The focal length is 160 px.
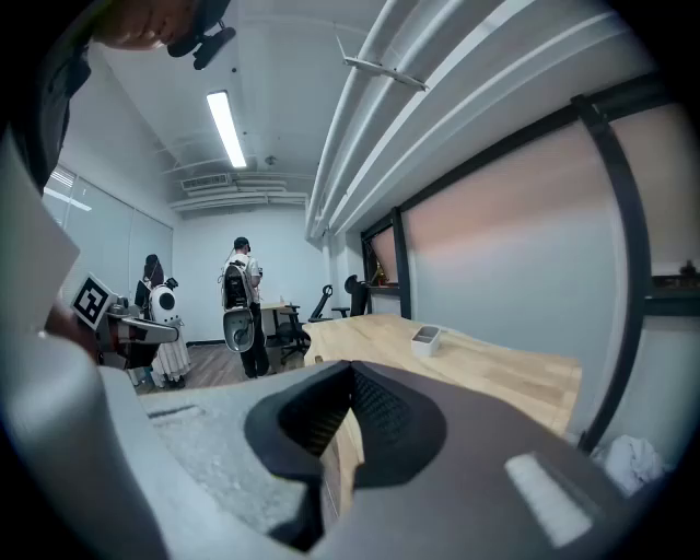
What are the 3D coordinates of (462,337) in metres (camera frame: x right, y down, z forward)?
(0.551, 0.291, 0.711)

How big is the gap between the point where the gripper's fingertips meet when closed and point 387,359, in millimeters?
607

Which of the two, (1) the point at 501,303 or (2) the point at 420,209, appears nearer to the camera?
(1) the point at 501,303

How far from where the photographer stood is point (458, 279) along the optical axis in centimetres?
115.3

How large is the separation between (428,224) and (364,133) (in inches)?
36.32

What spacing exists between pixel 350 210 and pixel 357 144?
1164mm

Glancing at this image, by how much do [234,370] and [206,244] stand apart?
2525 millimetres

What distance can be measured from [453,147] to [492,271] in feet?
2.724

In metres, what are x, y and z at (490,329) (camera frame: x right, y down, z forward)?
(0.956, 0.348, 0.914)

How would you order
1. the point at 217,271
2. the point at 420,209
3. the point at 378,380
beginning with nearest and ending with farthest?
1. the point at 378,380
2. the point at 420,209
3. the point at 217,271

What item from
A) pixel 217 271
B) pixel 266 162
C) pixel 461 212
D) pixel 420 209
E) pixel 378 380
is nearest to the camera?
pixel 378 380

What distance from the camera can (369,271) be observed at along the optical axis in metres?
2.567

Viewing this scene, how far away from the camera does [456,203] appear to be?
3.524 feet

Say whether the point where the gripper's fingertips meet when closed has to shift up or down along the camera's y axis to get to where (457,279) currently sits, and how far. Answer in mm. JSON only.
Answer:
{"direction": "up", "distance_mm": 53}

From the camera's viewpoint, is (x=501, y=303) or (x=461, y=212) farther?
(x=461, y=212)

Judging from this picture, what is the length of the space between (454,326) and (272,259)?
3116 millimetres

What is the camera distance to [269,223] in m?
3.052

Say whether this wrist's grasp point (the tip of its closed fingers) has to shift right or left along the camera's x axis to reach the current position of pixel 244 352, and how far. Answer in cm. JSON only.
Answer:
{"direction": "left", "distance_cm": 128.6}

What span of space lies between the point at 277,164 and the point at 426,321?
3.327m

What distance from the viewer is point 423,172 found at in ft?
3.419

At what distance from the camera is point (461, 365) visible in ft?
1.579

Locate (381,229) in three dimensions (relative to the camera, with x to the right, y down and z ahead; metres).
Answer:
(0.377, -0.656, 2.071)

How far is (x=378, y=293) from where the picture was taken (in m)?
2.360

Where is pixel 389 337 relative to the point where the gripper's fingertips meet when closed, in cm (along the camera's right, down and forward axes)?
(21.6, 26.9, 76.6)

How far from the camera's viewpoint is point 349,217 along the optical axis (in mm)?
2338

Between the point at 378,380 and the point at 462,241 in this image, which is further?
the point at 462,241

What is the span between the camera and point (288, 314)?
2237 millimetres
